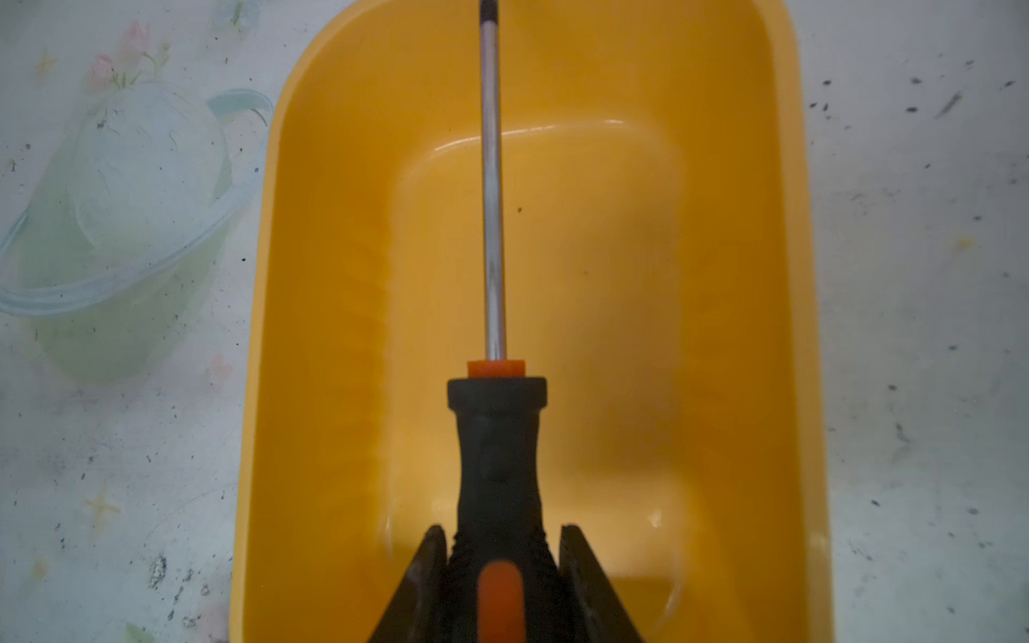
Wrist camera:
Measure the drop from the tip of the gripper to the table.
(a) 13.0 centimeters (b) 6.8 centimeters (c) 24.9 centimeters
(b)
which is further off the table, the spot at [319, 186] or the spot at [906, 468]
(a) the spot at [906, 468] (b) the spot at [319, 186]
(b)
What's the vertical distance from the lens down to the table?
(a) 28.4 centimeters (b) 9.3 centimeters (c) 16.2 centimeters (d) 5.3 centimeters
(c)
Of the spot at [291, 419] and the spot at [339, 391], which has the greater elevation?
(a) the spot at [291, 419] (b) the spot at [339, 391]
(a)
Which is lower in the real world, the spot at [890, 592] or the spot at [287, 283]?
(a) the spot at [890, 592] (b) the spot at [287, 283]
(a)
